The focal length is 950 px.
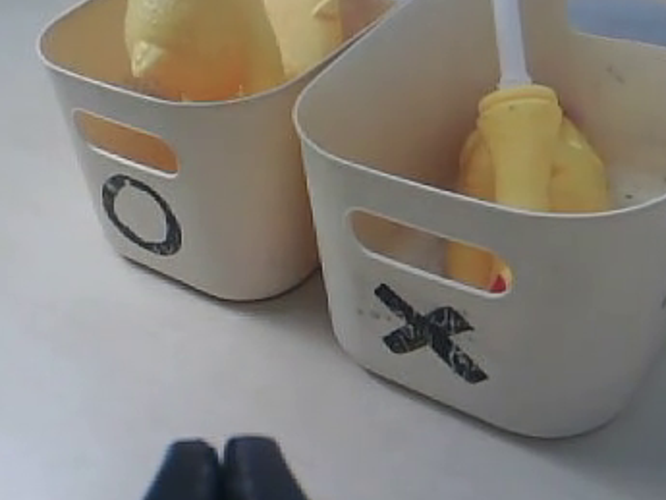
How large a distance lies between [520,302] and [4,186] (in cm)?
42.4

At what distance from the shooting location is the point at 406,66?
1.761 feet

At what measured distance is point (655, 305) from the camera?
1.407 feet

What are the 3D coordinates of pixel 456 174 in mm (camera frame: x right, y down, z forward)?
(75, -46, 595)

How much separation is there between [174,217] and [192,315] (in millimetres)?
63

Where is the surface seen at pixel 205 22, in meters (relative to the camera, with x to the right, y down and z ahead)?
(-0.065, -0.117, 0.486)

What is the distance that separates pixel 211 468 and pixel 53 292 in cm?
49.8

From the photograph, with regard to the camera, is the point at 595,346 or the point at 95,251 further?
the point at 95,251

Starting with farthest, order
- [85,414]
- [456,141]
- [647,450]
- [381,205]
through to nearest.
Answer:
1. [456,141]
2. [85,414]
3. [647,450]
4. [381,205]

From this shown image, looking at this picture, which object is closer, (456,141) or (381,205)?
(381,205)

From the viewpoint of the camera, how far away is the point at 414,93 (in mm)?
550

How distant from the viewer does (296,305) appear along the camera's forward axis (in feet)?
1.801

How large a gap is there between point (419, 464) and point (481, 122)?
17.5cm

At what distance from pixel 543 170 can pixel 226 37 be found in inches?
6.83

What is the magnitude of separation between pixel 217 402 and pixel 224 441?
27mm

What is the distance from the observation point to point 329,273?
474 millimetres

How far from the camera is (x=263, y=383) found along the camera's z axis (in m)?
0.503

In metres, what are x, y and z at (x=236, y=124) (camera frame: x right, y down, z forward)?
(-0.047, -0.061, 0.461)

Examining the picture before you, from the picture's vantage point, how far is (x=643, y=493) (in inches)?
17.21

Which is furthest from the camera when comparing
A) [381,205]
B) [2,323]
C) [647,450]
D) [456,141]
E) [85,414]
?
[456,141]

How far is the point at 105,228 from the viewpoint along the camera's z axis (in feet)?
1.901

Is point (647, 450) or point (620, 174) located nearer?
point (647, 450)

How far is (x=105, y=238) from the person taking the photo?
61.5cm
